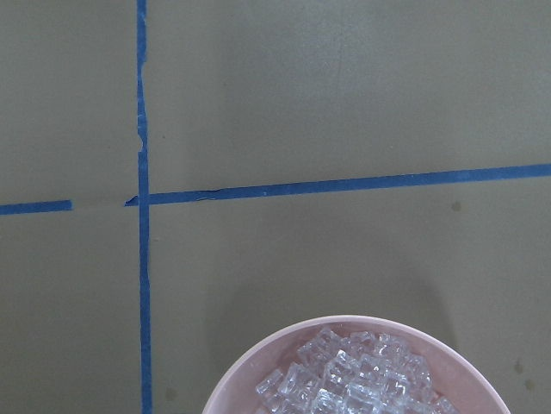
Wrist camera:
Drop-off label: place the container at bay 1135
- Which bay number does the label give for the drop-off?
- Bay 1135
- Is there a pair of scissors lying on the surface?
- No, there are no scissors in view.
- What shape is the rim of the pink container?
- The rim is round.
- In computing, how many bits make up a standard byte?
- Eight bits
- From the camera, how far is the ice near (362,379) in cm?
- 29.0 centimeters
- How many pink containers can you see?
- There is one pink container.
